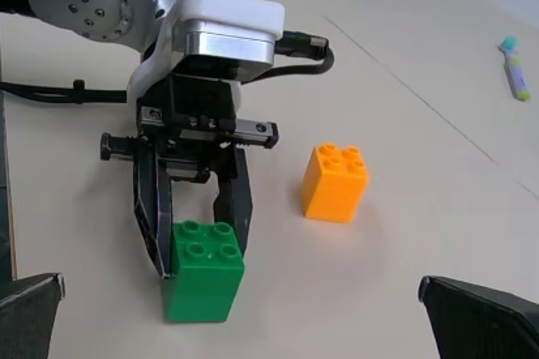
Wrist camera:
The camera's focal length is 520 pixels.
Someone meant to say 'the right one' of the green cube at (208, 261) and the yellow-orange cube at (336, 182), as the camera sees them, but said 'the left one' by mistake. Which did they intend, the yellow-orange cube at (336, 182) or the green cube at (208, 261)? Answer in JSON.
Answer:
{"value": "the yellow-orange cube"}
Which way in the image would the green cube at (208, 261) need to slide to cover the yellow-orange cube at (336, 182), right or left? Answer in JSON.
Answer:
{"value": "right"}
